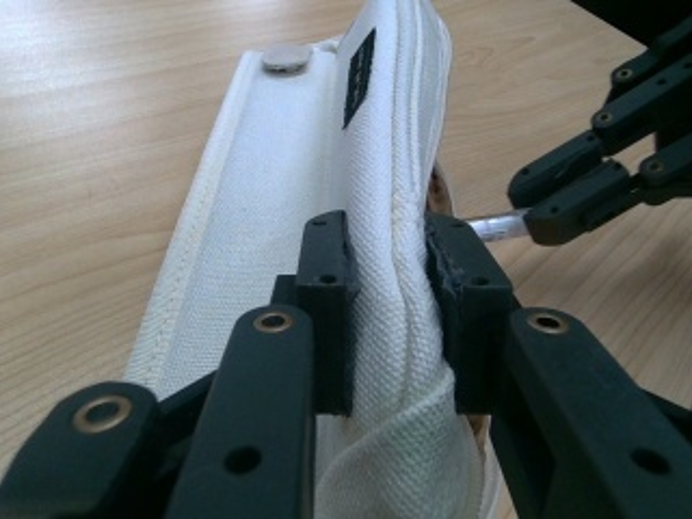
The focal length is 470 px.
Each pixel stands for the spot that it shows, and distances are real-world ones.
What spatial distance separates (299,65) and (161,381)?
0.198m

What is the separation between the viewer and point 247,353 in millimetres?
69

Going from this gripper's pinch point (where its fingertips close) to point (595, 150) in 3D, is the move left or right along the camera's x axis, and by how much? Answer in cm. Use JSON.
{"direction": "right", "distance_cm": 8.9}

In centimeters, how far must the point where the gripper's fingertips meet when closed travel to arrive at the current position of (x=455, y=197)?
15.9

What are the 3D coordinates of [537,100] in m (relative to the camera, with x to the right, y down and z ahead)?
(0.148, -0.123, 0.360)

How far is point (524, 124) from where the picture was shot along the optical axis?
330 millimetres

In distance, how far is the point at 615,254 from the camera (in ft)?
0.855

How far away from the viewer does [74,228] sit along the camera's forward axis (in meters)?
0.187

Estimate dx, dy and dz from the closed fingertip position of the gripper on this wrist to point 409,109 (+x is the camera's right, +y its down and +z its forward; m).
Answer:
(0.007, -0.047, 0.028)

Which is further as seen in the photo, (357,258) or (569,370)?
(357,258)

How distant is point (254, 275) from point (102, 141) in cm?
10.5

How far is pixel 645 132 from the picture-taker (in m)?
0.193

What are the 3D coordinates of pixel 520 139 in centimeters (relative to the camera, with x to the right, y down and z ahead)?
(11.8, -8.1, 31.6)

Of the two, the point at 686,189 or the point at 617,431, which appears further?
the point at 686,189

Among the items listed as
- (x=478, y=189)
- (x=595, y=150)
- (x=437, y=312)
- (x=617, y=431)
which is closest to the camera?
(x=617, y=431)

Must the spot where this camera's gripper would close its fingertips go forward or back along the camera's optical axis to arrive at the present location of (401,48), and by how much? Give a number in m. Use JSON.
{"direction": "forward", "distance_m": 0.045}

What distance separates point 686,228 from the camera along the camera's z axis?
0.970 feet

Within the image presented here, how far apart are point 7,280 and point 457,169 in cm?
22.3

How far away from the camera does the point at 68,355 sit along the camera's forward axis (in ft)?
0.511

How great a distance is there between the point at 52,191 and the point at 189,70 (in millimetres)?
118

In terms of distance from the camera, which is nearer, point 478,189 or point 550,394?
point 550,394

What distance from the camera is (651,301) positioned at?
9.54 inches

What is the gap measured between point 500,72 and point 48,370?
0.365m

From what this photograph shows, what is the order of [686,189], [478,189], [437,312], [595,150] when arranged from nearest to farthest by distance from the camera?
[437,312], [686,189], [595,150], [478,189]

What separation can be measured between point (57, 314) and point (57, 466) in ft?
0.430

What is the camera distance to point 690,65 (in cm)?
18.1

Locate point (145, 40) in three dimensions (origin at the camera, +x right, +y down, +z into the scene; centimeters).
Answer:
(-12.0, -13.2, 28.4)
